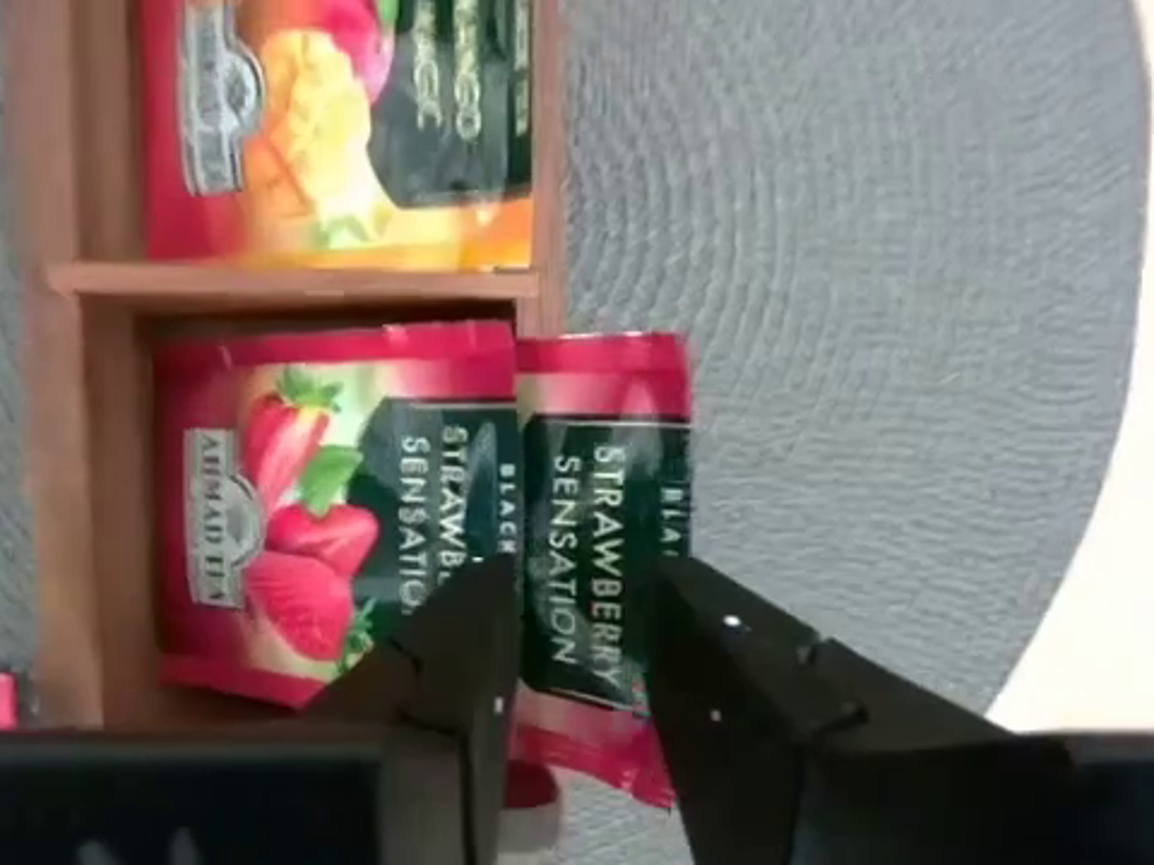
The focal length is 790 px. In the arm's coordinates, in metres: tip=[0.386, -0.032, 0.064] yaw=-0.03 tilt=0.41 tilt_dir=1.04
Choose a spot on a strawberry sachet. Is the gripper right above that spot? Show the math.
Strawberry sachet: pixel (599, 565)
Going straight down, the gripper lands at: (578, 572)
Error right in the picture ≈ 0.003 m
Error up in the picture ≈ 0.001 m
Picture right, in the arm's axes = (cos(yaw), sin(yaw)) = (cos(-0.03), sin(-0.03)) = (1.000, -0.030)
Picture up, in the arm's axes = (-sin(yaw), cos(yaw)) = (0.030, 1.000)
Move = error right * picture right + error up * picture up = 0.003 * (1.000, -0.030) + 0.001 * (0.030, 1.000) = (0.003, 0.001) m
New position = tip + move = (0.386, -0.032) + (0.003, 0.001) = (0.389, -0.031) m
Length of the move = sqrt(0.003^2 + 0.001^2) = 0.003 m
Lined up (within 0.02 m)? 0.003 < 0.02, so yes
